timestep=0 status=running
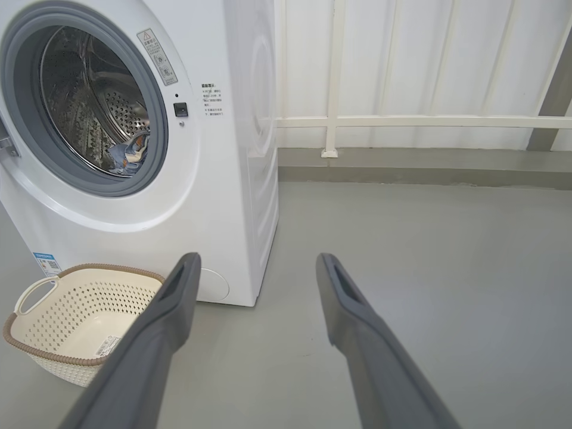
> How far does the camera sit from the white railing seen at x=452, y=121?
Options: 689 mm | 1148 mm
1148 mm
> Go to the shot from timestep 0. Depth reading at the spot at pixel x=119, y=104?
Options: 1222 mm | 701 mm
701 mm
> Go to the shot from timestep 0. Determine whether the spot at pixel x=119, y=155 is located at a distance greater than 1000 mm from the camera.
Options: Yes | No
No
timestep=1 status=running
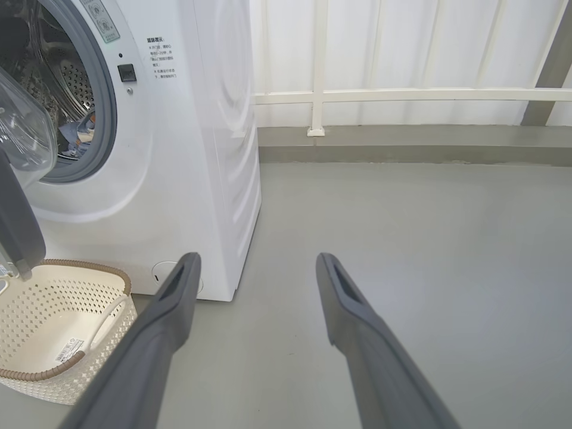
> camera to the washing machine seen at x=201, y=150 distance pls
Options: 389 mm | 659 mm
389 mm
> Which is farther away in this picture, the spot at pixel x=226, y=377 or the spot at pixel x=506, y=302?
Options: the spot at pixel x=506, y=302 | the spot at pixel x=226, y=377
the spot at pixel x=506, y=302
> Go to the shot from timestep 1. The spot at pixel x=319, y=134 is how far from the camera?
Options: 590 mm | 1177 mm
1177 mm
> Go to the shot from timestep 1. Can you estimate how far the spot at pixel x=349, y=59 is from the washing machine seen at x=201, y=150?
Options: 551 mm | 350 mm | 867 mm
867 mm
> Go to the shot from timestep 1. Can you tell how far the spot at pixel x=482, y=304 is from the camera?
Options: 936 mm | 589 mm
589 mm
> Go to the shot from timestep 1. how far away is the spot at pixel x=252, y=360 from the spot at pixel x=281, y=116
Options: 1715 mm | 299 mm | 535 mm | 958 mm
958 mm
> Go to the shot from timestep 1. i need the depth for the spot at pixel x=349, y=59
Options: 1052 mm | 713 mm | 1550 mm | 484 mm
1052 mm
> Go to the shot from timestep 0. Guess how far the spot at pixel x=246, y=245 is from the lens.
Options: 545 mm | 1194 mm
545 mm
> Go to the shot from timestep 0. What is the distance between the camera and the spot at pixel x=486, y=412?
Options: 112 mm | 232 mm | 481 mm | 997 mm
481 mm
